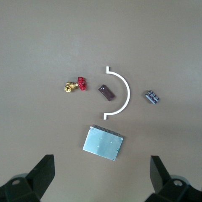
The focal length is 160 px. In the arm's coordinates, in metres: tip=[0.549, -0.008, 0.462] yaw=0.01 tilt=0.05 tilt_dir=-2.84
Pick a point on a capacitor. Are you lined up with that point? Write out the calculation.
Capacitor: at (106, 93)
Spot straight below the gripper: (115, 106)
Error right in the image ~ -0.030 m
Error up in the image ~ 0.051 m
Image right, in the arm's axes = (cos(yaw), sin(yaw)) = (cos(0.01), sin(0.01)) = (1.000, 0.010)
Image up, in the arm's axes = (-sin(yaw), cos(yaw)) = (-0.010, 1.000)
Move = error right * image right + error up * image up = -0.030 * (1.000, 0.010) + 0.051 * (-0.010, 1.000) = (-0.031, 0.051) m
Goal = tip + move = (0.549, -0.008) + (-0.031, 0.051) = (0.518, 0.043) m
Length of the move = sqrt((-0.031)**2 + 0.051**2) = 0.060 m
Lined up (within 0.02 m)? 0.060 >= 0.02, so no
